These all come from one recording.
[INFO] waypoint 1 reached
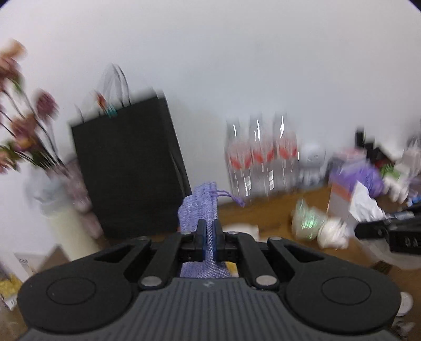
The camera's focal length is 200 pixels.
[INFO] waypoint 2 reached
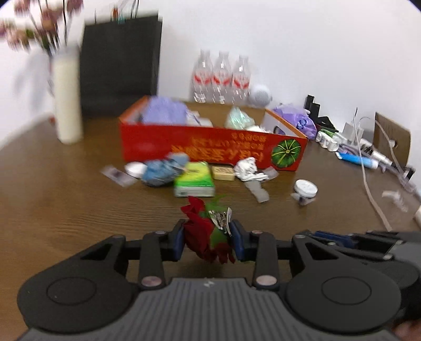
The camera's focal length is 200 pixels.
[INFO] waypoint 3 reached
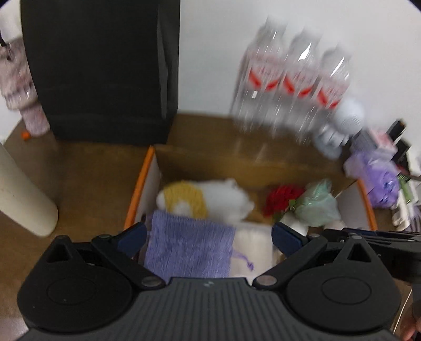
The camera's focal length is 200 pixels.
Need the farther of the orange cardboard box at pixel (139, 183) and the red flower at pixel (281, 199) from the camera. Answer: The red flower
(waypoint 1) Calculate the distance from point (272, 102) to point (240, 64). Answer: 0.134 meters
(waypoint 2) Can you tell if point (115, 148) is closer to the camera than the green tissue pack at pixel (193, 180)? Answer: No
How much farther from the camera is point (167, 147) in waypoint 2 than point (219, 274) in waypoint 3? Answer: 0.130 meters
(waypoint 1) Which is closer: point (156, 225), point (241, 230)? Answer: Point (241, 230)
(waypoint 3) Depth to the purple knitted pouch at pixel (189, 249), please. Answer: 0.172 meters
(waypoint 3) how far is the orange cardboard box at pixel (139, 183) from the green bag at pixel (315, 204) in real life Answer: 0.222 meters
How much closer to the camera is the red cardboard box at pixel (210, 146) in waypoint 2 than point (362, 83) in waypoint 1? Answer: 0.146 meters
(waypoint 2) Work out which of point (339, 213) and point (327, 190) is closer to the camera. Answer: Point (339, 213)
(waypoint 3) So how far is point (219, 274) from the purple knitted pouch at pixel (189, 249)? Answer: 0.039 meters
